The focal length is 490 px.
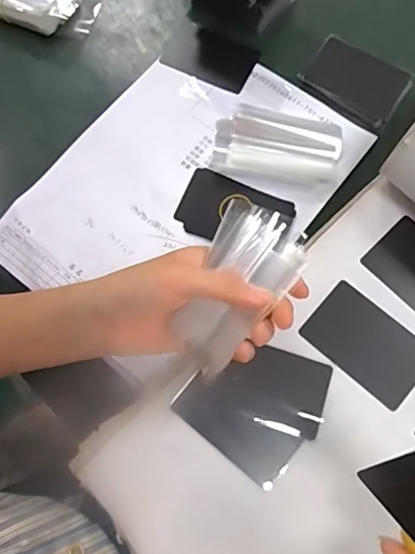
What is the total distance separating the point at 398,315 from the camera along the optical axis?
1.190ft

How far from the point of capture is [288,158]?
43.8cm

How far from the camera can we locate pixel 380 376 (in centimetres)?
34.7

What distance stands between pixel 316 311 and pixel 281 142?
0.17 m

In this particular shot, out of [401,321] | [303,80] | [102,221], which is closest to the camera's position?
[401,321]

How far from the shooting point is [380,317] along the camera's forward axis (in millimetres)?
362

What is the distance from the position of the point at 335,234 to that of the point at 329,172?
83 mm

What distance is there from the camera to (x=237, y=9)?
1.593 ft

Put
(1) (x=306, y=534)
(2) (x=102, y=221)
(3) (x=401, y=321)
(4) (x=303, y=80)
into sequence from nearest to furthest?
(1) (x=306, y=534) → (3) (x=401, y=321) → (2) (x=102, y=221) → (4) (x=303, y=80)

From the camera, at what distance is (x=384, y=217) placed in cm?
38.1

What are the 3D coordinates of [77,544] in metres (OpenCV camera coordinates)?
(-0.095, 0.195, 0.346)

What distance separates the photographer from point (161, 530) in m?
0.32

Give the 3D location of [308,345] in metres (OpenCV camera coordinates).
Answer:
(0.072, 0.049, 0.351)

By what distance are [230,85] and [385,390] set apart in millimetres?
304

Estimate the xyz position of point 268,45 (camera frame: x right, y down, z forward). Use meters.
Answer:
(0.058, -0.221, 0.479)

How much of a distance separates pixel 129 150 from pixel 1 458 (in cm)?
34.1

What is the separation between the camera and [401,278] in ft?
1.21

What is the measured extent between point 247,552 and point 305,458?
2.79 inches

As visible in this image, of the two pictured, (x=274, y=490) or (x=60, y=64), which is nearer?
(x=274, y=490)

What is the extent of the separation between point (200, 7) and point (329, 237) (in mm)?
282

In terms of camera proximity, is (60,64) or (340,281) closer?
(340,281)

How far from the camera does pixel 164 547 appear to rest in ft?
1.03
